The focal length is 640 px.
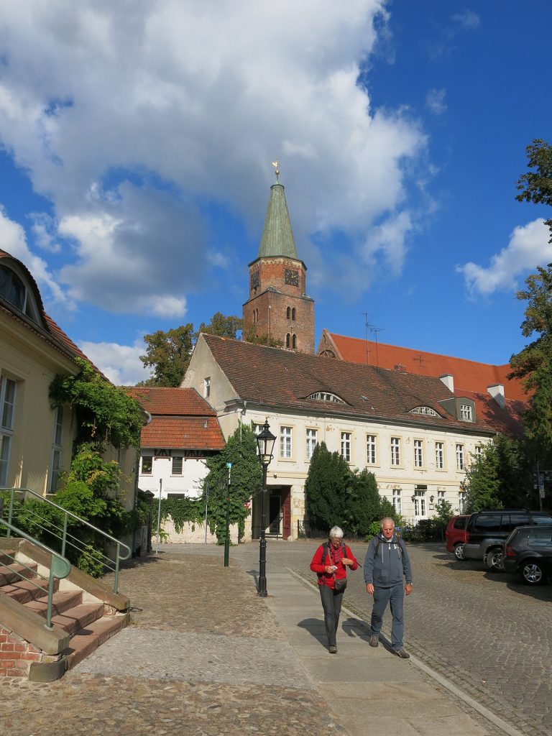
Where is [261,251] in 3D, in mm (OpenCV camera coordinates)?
(-1770, -14027, 76625)

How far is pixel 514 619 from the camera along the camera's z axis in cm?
1119

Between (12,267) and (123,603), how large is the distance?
6392mm

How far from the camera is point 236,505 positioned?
3148 centimetres

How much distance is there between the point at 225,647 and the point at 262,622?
216 centimetres

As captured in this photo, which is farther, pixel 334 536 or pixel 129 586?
pixel 129 586

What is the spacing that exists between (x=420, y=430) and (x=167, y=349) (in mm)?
18366

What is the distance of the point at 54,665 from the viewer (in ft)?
20.4

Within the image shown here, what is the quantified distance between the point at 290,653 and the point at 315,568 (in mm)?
1104

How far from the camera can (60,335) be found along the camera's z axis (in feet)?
52.4

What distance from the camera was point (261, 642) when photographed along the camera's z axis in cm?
872

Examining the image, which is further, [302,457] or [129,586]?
[302,457]

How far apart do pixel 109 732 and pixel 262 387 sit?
99.8ft

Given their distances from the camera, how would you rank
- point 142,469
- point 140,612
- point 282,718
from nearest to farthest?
point 282,718 < point 140,612 < point 142,469

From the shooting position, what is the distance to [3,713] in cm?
526

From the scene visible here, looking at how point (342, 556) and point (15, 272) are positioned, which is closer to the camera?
point (342, 556)

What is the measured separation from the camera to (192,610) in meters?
11.1

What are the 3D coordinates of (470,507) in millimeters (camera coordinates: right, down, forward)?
(11837, 8467, 38844)

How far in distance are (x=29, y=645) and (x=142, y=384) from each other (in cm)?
3830

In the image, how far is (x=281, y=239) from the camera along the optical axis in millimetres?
75875

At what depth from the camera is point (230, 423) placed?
3369 cm

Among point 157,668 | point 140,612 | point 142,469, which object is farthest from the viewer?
point 142,469

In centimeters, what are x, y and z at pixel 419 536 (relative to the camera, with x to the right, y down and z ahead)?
(774, 910, 3444)
